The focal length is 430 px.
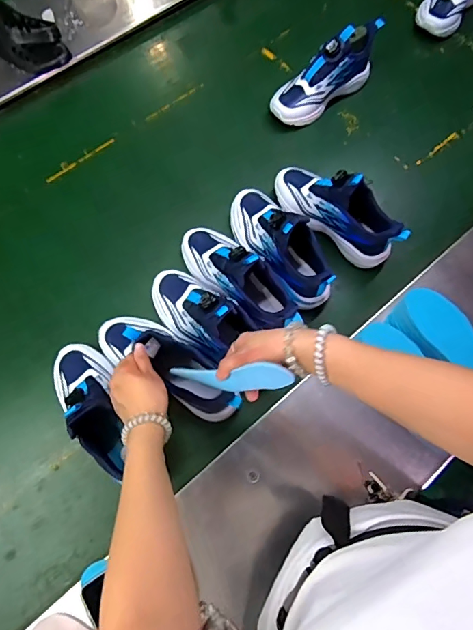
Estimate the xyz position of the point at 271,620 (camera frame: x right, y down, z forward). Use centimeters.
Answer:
(3.2, 28.7, 40.1)

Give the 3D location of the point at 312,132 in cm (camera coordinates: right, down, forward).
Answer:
(15.4, -37.2, 87.4)

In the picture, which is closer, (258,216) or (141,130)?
(258,216)

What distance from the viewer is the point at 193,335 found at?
68.2 cm

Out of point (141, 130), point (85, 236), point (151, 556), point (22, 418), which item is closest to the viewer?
point (151, 556)

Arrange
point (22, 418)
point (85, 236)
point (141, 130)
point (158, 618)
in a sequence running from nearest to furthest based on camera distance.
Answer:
1. point (158, 618)
2. point (22, 418)
3. point (85, 236)
4. point (141, 130)

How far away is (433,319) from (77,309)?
586 millimetres

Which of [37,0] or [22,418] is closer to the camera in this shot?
[22,418]

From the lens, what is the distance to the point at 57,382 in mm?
658

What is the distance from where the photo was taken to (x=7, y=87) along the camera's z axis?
0.848 meters

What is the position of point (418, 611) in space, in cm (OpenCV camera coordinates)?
(9.6, 15.7, 22.7)

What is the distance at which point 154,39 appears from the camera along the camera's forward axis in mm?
929

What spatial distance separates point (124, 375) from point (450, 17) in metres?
0.988

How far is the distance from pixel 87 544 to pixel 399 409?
492mm

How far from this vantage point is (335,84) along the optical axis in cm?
82.6

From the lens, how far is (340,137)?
86.1 centimetres

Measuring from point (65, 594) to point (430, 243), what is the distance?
0.838 m

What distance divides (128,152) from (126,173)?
0.045 m

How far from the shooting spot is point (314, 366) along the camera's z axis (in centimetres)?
44.7

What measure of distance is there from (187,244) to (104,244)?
16.3cm

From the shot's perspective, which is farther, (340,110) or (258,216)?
(340,110)

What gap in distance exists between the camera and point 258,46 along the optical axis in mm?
928

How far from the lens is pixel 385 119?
2.856 feet
